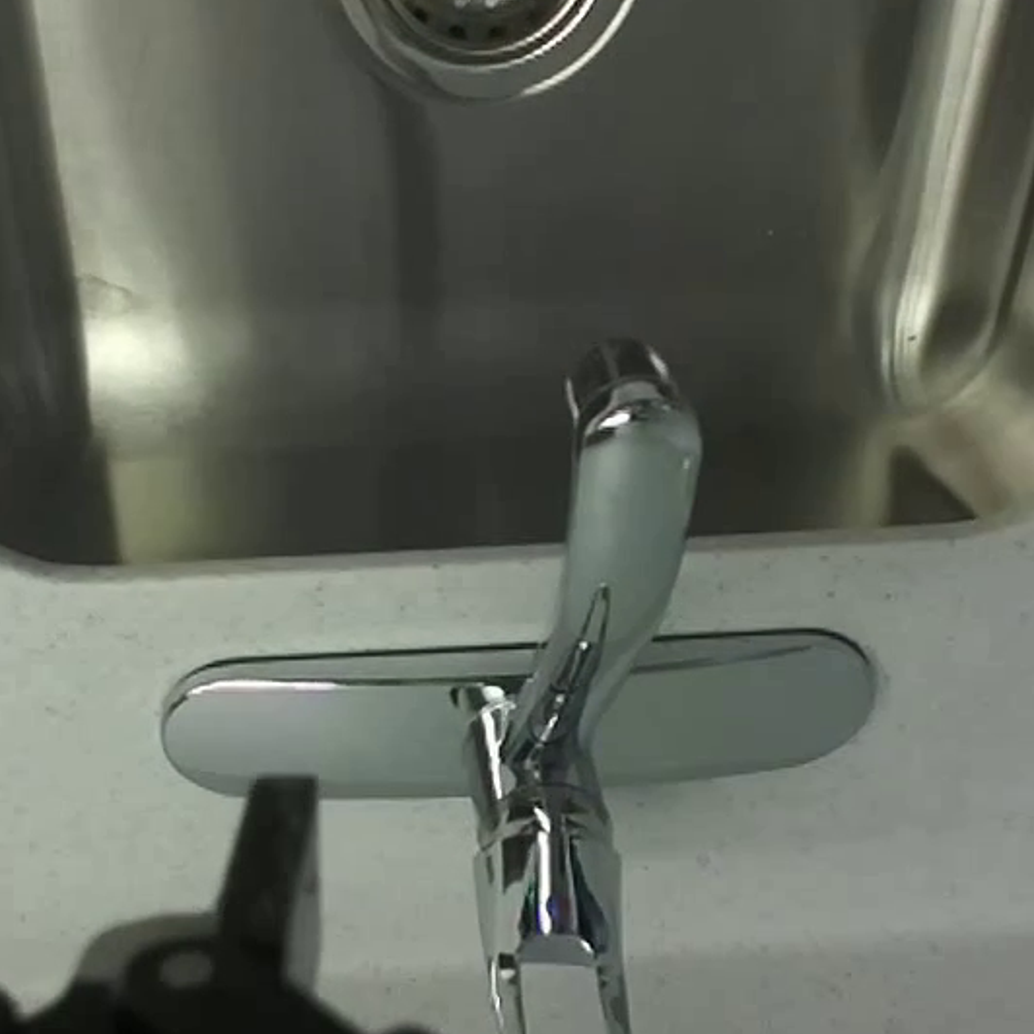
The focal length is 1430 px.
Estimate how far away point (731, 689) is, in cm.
50.5
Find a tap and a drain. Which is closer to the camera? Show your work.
Tap: at (545, 865), depth ~ 43.4 cm
Drain: at (484, 14), depth ~ 52.9 cm
Comparison: 43.4 < 52.9
Closer: tap
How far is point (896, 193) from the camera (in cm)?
56.0
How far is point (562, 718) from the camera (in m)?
0.411
